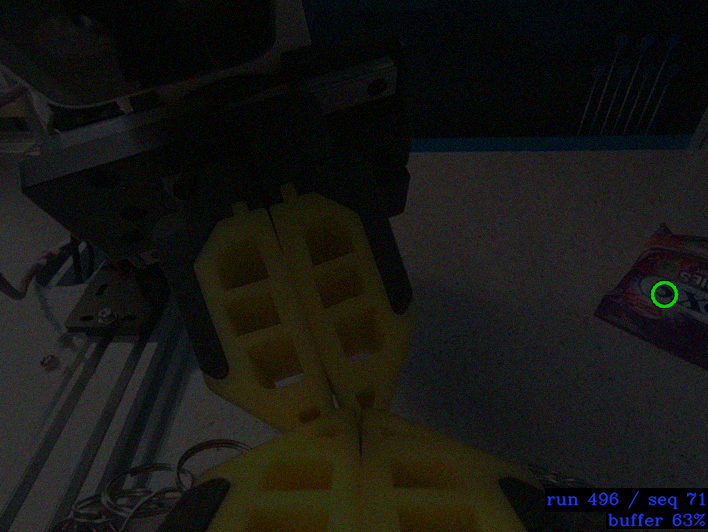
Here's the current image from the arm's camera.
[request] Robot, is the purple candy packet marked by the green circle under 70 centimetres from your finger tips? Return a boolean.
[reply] True
